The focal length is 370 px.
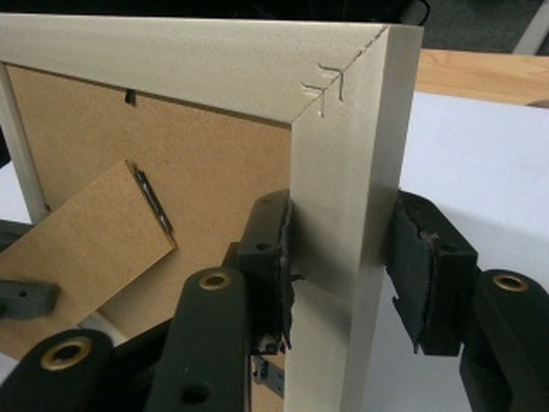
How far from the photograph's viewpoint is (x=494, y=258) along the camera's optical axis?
21.2 centimetres

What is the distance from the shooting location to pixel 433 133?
291 mm

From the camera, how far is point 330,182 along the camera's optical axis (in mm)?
87

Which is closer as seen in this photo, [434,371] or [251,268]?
[251,268]

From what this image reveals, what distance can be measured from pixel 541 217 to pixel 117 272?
24.4 cm

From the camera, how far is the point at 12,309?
7.41 inches

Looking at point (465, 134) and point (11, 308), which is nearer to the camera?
point (11, 308)

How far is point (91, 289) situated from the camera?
0.191 meters

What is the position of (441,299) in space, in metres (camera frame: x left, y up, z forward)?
(-0.035, -0.019, 0.074)

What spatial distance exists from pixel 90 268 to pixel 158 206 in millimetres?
51

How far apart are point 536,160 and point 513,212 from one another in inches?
1.88

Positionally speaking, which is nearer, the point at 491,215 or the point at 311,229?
the point at 311,229

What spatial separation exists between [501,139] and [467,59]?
0.460 feet

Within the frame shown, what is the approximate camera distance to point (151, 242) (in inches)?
6.90

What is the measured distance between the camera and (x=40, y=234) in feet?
0.620

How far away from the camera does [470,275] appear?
0.239ft

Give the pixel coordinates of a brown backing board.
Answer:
(199, 163)

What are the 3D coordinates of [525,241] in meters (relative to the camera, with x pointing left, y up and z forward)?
(-0.152, -0.021, 0.212)
